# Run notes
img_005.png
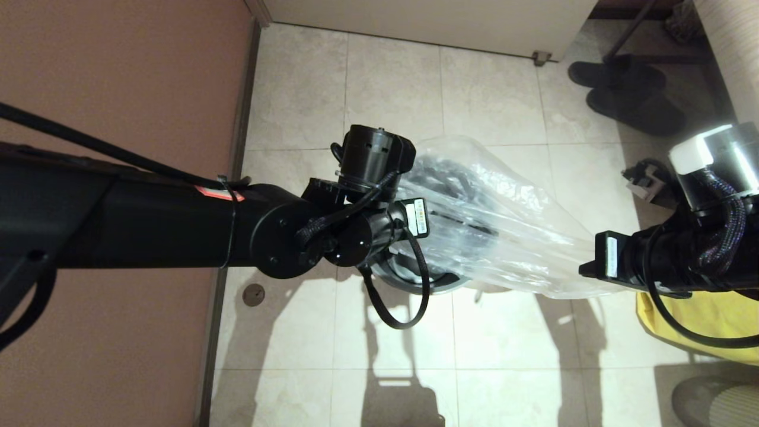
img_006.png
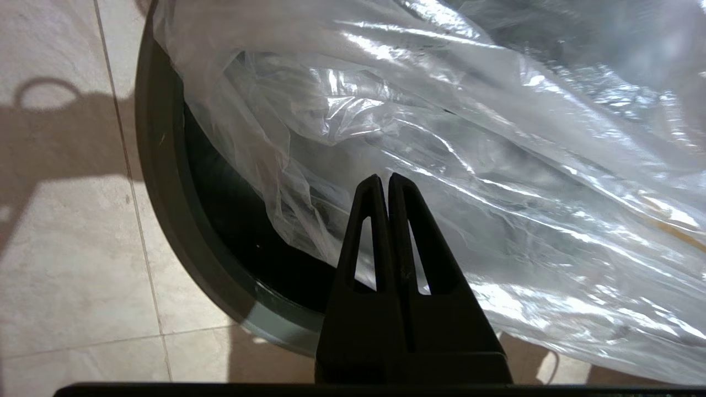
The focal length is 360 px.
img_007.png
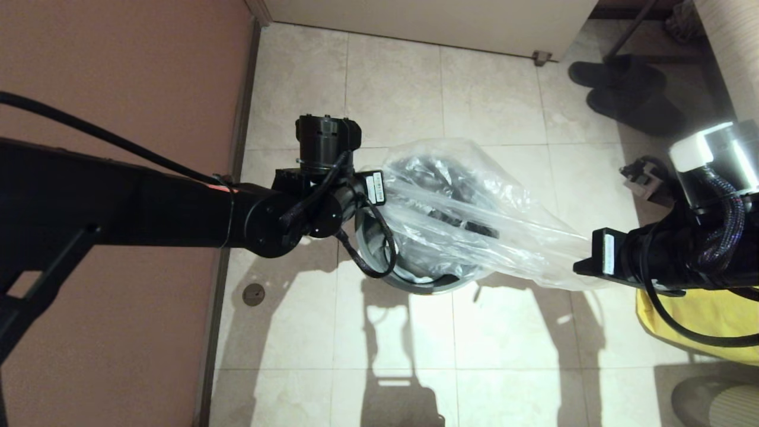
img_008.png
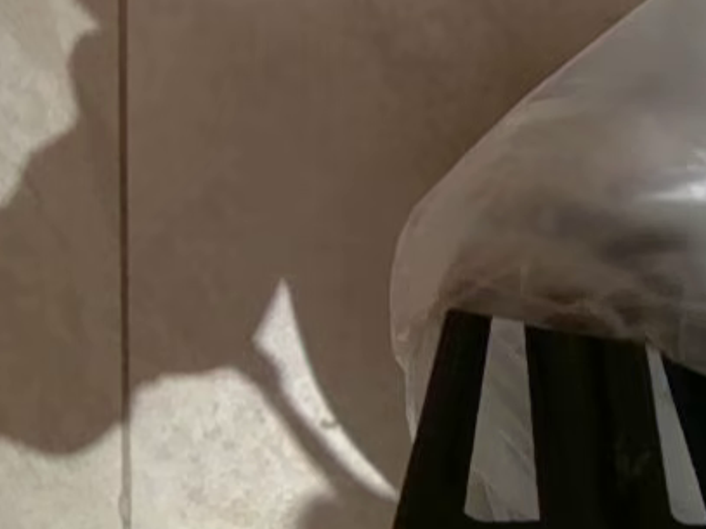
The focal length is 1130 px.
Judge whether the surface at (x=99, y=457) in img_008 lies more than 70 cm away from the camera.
nope
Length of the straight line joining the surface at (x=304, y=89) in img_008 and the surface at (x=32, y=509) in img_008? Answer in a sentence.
distance from the surface at (x=304, y=89) in img_008 to the surface at (x=32, y=509) in img_008 is roughly 19 cm
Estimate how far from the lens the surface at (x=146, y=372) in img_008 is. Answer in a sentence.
The camera is separated from the surface at (x=146, y=372) in img_008 by 44 cm.
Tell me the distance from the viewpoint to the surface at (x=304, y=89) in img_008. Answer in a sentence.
The scene depth at the surface at (x=304, y=89) in img_008 is 42 cm.
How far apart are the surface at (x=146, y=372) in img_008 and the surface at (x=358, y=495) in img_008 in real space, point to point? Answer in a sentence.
The distance separating the surface at (x=146, y=372) in img_008 and the surface at (x=358, y=495) in img_008 is roughly 10 cm.
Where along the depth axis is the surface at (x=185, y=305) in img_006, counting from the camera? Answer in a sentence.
Relative to the camera, the surface at (x=185, y=305) in img_006 sits at a depth of 47 cm.
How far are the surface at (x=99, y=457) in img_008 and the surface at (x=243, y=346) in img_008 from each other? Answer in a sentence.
The segment joining the surface at (x=99, y=457) in img_008 and the surface at (x=243, y=346) in img_008 has a length of 7 cm.
